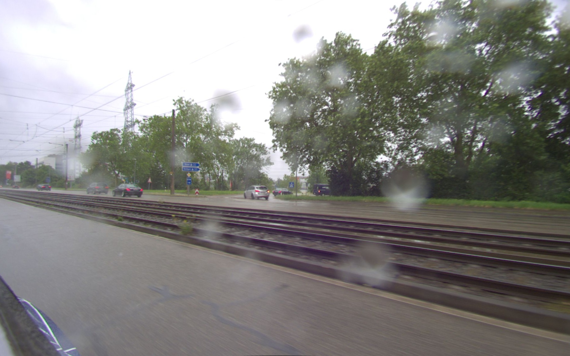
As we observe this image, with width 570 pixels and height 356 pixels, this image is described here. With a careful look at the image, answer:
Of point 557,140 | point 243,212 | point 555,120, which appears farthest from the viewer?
point 557,140

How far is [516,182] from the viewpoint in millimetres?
22864

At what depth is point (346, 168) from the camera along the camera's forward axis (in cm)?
3689

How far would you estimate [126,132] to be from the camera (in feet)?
219

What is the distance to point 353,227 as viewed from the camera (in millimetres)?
10180

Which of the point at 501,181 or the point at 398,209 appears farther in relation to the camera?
the point at 501,181

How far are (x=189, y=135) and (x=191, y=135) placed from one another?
0.70 m

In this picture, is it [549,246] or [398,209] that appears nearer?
[549,246]

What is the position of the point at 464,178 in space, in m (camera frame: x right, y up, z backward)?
(15.57, -0.13, -25.10)

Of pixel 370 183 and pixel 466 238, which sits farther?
pixel 370 183

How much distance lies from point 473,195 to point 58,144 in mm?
40906

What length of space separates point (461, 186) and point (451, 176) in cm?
109

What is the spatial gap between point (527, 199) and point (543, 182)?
2.89m

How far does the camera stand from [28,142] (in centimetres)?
3029

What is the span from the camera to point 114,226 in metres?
10.0

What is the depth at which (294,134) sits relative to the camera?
28.7 metres

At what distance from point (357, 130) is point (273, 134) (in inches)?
489

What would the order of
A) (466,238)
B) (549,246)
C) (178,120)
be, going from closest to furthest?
1. (549,246)
2. (466,238)
3. (178,120)

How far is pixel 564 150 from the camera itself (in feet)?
75.0

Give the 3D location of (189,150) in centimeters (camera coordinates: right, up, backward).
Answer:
(-1332, 377, -4317)

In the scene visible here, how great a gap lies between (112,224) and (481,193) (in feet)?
85.0

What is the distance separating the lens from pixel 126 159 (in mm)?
62432

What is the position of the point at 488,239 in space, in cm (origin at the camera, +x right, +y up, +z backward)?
(541, -158, -772)
